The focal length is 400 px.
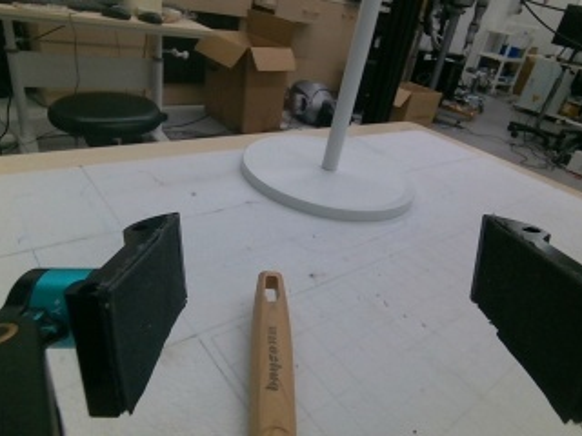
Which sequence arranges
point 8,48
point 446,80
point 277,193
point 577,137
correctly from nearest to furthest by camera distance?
point 277,193 → point 8,48 → point 577,137 → point 446,80

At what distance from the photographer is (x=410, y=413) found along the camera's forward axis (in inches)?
8.64

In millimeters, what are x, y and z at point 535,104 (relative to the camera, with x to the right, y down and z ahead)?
(2290, -1066, 3670)

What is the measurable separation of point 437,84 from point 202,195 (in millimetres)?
3749

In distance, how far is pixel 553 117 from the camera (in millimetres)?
3503

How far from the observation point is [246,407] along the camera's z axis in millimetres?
206

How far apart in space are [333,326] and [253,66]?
214.8 centimetres

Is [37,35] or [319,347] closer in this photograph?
[319,347]

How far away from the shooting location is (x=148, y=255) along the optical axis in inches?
3.14

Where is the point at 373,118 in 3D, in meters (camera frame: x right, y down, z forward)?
(0.332, -0.399, 1.586)

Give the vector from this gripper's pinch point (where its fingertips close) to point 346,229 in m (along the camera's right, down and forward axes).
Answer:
(0.044, 0.004, 0.269)

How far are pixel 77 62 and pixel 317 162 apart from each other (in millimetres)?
1637

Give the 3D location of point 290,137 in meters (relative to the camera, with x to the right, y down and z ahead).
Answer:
(-0.001, -0.113, 0.554)

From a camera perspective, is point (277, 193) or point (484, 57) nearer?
point (277, 193)

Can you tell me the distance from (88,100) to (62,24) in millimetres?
294

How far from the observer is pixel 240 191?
413 millimetres

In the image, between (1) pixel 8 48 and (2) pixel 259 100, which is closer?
(1) pixel 8 48

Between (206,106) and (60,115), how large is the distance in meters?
1.66

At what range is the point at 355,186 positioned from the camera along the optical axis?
1.465 feet

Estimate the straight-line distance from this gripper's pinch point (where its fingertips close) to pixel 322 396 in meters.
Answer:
0.14

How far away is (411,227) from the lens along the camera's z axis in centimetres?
40.8

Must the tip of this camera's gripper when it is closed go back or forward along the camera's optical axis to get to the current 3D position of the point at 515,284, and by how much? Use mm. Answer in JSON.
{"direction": "back", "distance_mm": 28}

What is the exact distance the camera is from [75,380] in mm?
203

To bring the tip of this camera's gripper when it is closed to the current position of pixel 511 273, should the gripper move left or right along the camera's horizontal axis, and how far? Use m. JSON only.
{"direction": "right", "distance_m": 0.039}

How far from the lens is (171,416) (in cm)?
19.6

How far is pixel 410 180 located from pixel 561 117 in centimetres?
378.4

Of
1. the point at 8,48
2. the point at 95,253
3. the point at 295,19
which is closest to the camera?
the point at 95,253
